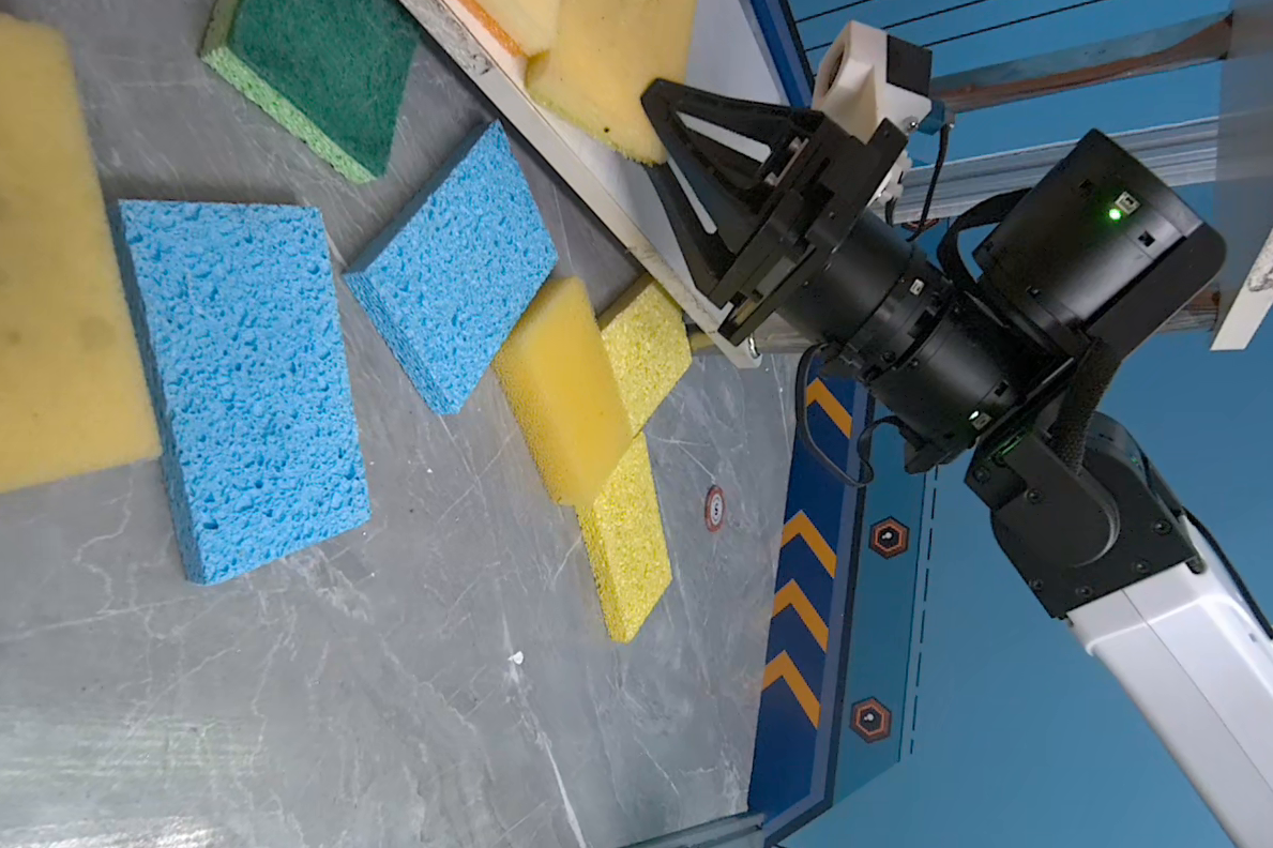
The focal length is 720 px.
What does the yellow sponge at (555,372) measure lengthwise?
0.112 meters or so.

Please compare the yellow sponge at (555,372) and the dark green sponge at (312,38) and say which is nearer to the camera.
The dark green sponge, I think.

